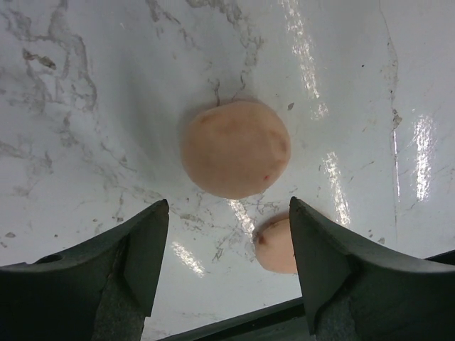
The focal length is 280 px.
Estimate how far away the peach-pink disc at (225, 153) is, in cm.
14.9
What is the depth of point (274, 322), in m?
0.284
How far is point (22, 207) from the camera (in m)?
0.166
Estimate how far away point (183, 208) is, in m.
0.179
